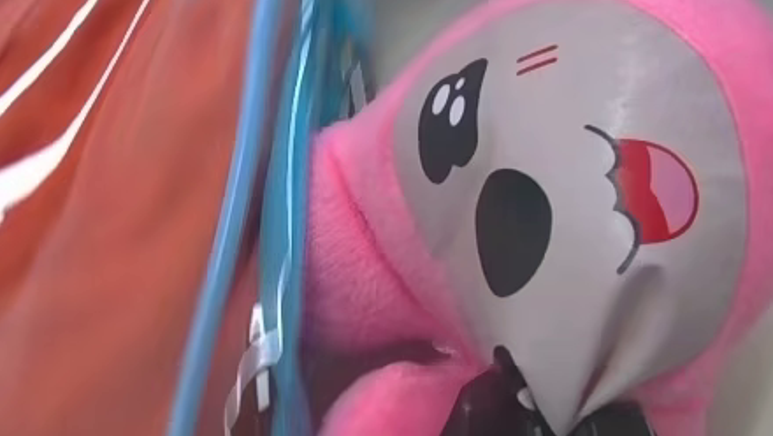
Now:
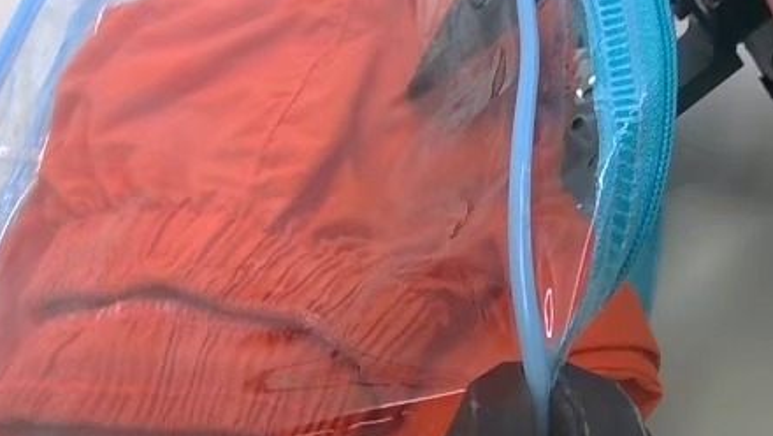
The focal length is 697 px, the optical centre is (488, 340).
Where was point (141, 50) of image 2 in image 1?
out of view
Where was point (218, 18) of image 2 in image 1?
out of view
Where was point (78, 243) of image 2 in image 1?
out of view
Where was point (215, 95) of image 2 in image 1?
out of view
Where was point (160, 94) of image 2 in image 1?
out of view
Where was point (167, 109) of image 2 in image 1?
out of view
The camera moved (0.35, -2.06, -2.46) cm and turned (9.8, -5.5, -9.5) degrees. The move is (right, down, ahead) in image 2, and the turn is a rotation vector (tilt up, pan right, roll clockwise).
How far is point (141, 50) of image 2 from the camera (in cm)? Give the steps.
Match in image 1: out of view, so can't triangulate
Estimated depth: about 23.1 cm
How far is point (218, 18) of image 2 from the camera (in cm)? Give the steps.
Match in image 1: out of view, so can't triangulate
Estimated depth: about 23.4 cm
